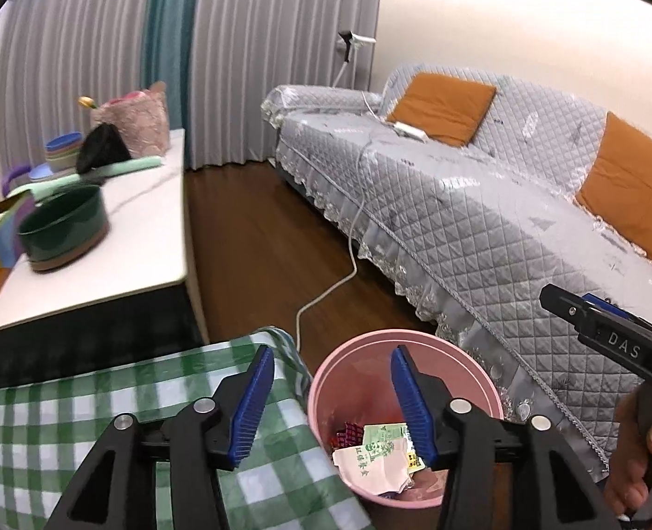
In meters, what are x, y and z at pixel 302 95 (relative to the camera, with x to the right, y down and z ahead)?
(-0.138, -0.943, 1.392)

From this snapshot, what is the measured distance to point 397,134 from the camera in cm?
109.4

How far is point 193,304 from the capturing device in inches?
11.51

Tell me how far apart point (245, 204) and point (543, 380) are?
140.2cm

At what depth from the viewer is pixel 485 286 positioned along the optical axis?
0.520 m

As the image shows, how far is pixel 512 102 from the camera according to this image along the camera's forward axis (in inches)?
35.48

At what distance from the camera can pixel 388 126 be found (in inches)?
49.68

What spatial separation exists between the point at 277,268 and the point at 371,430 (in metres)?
0.669

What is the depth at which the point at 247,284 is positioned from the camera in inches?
35.01

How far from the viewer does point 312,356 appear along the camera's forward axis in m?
0.682

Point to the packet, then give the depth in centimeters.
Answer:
[375, 460], 34.8 centimeters

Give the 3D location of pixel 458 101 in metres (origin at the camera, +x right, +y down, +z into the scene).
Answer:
(0.598, -0.758, 1.056)

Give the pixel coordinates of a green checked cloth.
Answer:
(55, 422)

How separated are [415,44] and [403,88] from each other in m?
0.421

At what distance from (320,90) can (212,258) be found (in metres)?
1.158

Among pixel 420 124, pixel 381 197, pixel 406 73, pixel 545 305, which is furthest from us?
pixel 406 73

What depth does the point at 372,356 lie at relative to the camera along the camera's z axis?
394 mm

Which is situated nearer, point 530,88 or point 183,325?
point 183,325

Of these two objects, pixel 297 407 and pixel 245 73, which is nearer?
pixel 297 407
